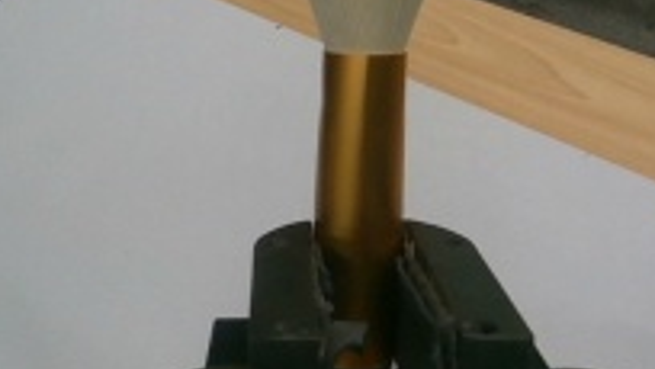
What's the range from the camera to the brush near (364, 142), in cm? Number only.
9.0
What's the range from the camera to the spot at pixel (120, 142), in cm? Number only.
39.6
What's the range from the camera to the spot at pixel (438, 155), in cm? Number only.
36.3
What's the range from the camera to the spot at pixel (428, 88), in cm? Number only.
39.2
